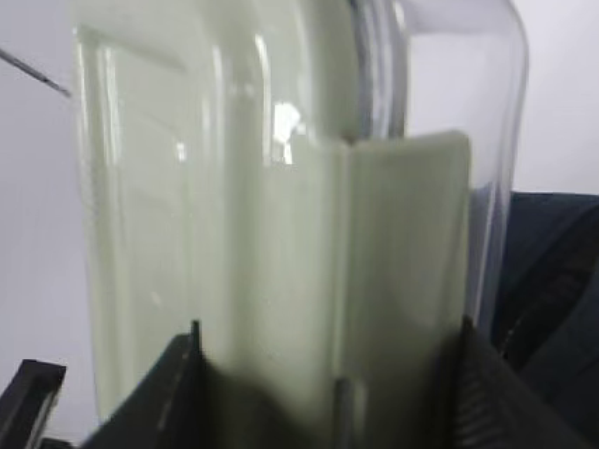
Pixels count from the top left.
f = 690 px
The distance between the camera and point column 532, row 423 comes out to 0.085m.
The Euclidean distance from point column 358, row 195 to point column 403, row 159 measures 0.008m.
When point column 307, row 355 and point column 532, row 82 are compared by distance to the camera, the closer is point column 307, row 355.
Straight-line distance, point column 307, row 355 to point column 532, row 423: 0.033m.
The z-distance from the camera to point column 568, row 446 is 0.080m.
